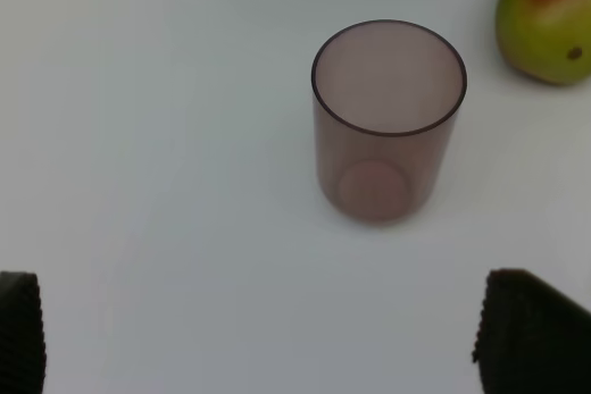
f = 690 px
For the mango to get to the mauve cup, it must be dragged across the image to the left.
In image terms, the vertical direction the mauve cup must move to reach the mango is up.
